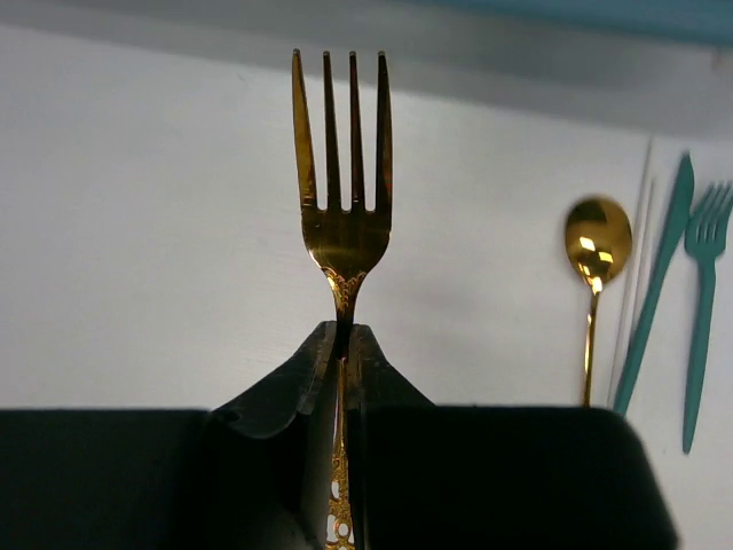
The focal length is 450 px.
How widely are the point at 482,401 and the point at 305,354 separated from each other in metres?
0.224

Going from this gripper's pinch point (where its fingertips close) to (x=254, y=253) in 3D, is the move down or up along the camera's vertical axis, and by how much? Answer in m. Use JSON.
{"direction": "up", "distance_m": 0.036}

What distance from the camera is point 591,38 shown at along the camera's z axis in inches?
10.18

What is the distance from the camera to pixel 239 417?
7.2 centimetres

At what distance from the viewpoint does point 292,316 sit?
0.309 metres

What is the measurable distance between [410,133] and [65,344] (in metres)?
0.293

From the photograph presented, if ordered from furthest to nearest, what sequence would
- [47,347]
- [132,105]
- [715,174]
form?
[47,347]
[132,105]
[715,174]

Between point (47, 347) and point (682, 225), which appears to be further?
point (47, 347)

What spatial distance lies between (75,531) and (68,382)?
1.232 ft

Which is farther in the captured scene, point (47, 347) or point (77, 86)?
point (47, 347)

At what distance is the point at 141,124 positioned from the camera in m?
0.296

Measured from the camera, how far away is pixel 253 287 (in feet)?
1.010

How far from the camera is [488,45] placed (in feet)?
0.870

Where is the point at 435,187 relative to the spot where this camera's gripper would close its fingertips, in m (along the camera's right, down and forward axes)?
(0.052, -0.077, 0.134)

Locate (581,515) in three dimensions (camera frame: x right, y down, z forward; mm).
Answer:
(14, 15, 29)

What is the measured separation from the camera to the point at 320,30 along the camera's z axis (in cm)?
27.4

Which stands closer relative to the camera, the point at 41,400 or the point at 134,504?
the point at 134,504

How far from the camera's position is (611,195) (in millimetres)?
273

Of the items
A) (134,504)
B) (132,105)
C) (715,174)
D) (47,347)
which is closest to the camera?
(134,504)

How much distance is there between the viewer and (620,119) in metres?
0.265

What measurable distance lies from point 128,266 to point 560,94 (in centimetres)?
30.6

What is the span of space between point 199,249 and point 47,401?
17.8 cm

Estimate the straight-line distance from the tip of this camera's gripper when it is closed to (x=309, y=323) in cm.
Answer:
16.2

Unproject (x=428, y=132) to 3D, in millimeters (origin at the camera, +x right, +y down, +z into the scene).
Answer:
(42, -93, 278)

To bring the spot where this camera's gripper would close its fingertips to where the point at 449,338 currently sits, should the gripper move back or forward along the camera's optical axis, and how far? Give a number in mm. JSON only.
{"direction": "forward", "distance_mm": 150}

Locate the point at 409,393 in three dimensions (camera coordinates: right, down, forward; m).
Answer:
(0.009, 0.022, 0.089)

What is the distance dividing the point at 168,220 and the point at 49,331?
5.16 inches
